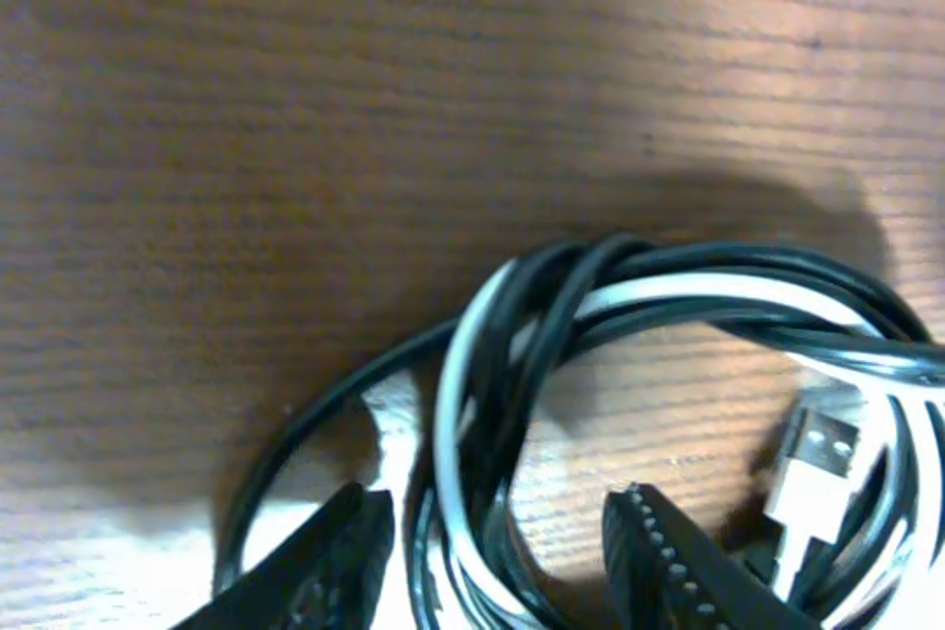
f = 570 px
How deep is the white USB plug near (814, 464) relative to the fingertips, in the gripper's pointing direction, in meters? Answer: ~0.024 m
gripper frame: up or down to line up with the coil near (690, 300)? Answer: Up
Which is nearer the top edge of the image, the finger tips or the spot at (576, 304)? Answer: The spot at (576, 304)
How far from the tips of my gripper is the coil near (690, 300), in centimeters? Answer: ~4.9 cm
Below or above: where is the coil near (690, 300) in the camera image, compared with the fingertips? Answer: Above
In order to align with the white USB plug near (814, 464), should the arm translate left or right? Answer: Right
